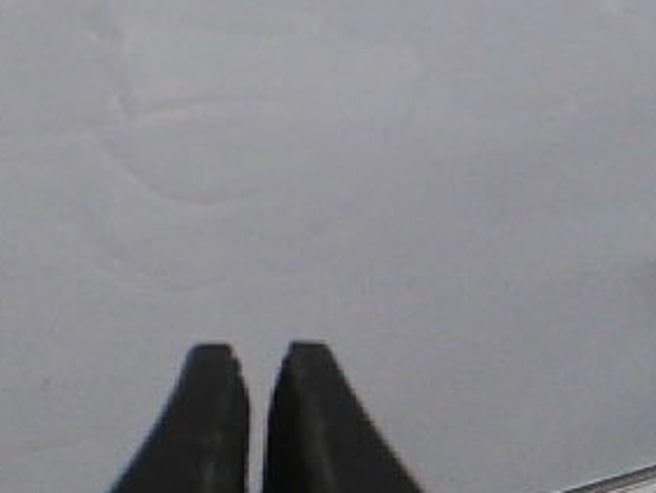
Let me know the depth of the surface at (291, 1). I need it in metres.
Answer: 0.206 metres
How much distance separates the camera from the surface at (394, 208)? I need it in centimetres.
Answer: 25.9 centimetres
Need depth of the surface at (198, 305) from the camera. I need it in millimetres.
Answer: 250 millimetres
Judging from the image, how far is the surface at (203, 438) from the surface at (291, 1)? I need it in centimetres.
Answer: 12.7 centimetres
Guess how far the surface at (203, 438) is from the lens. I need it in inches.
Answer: 3.7 inches
